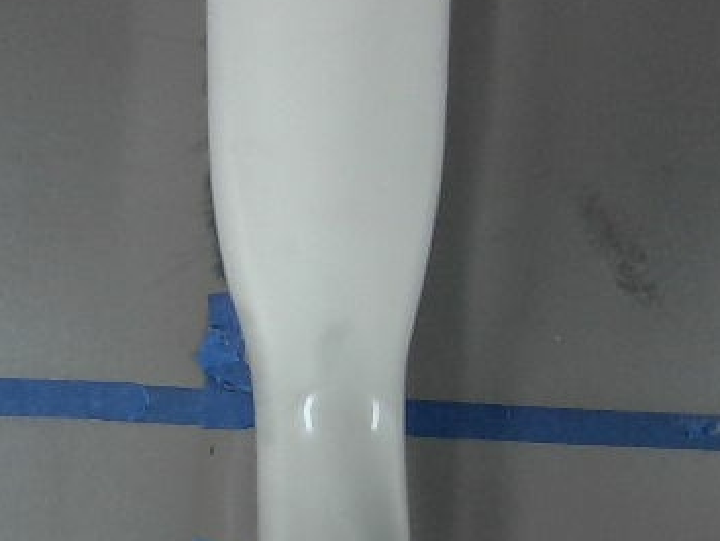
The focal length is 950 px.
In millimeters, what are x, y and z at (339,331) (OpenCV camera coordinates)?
(-3, 10, 153)

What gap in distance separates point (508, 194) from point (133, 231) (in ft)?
0.324

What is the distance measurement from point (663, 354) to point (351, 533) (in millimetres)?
151

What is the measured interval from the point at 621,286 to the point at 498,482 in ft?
0.206

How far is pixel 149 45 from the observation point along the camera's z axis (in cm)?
23.4

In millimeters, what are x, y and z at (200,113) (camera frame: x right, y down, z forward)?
(-40, -39, 238)

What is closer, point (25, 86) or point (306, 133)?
point (306, 133)

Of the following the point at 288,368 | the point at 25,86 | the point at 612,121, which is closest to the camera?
the point at 288,368

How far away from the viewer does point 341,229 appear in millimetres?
154

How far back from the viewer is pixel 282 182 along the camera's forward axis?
0.154 meters

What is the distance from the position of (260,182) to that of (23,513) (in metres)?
0.133

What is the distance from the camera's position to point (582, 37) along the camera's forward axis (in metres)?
0.258

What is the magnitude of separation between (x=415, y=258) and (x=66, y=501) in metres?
0.132

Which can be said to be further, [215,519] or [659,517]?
[659,517]

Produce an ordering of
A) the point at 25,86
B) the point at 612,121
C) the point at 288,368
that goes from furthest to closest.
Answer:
the point at 612,121 → the point at 25,86 → the point at 288,368

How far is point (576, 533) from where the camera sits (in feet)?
0.885

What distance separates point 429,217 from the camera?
6.33 inches

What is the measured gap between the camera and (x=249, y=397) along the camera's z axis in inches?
9.70

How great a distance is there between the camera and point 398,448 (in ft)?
0.504

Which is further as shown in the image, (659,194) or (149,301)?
(659,194)

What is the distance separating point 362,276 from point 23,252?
115 mm

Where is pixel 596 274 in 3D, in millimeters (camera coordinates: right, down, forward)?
(63, 1, 264)

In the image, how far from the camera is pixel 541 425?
0.264m
